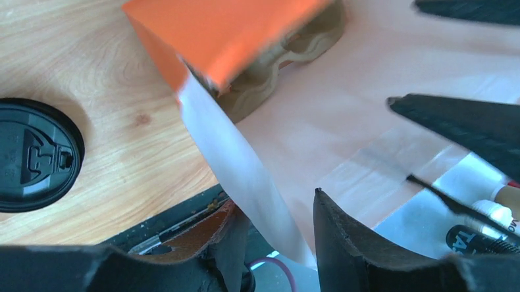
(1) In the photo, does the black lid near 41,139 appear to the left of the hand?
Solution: Yes
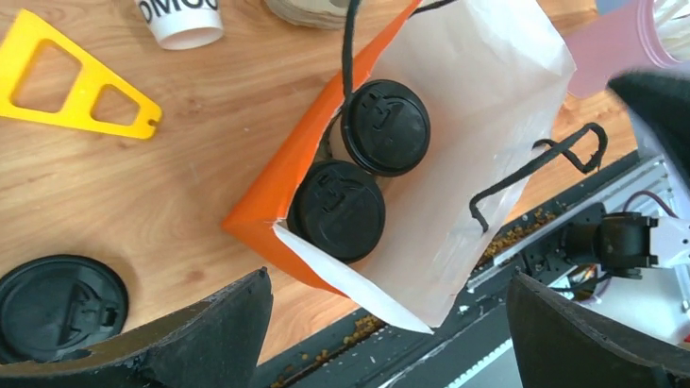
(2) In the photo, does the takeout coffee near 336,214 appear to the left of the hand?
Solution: Yes
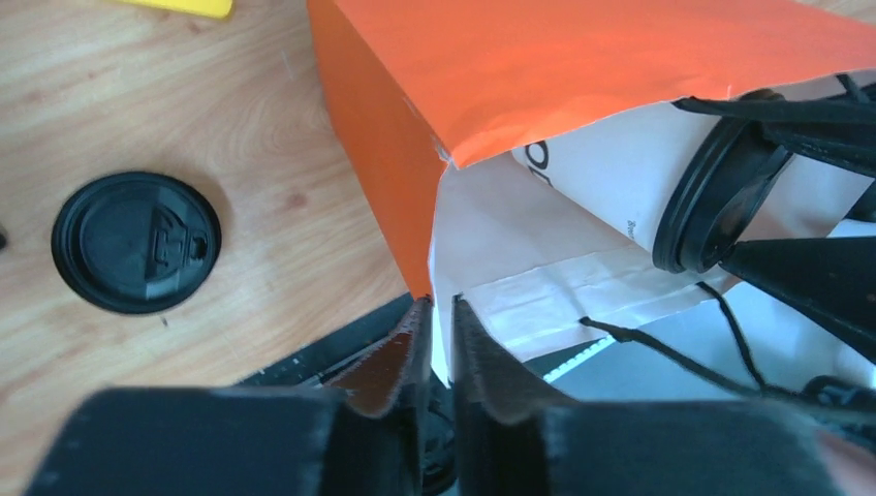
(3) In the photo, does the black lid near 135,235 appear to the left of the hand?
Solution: Yes
